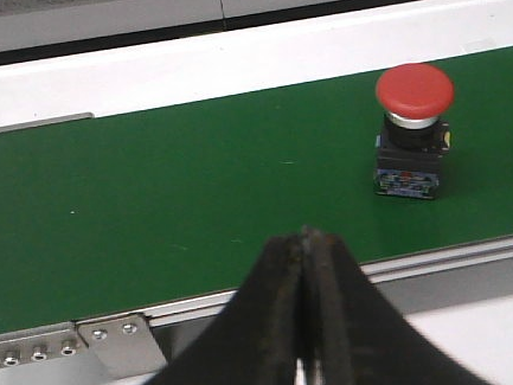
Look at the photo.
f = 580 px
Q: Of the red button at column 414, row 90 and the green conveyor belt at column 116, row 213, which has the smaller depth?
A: red button
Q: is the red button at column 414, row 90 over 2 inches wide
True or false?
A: False
